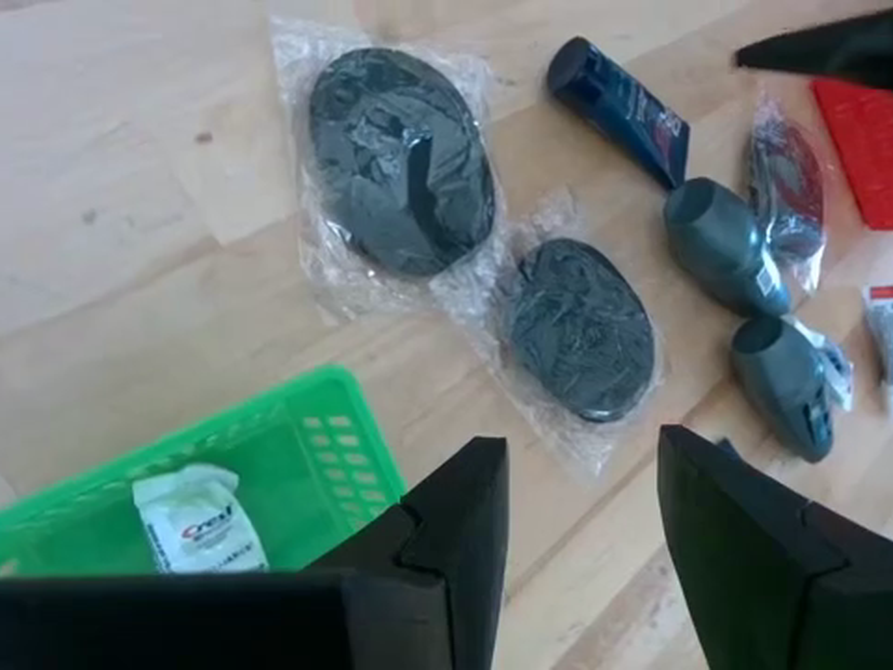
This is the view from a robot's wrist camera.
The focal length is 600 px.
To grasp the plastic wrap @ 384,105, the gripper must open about 3 inches.
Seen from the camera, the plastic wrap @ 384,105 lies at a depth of 10 inches.
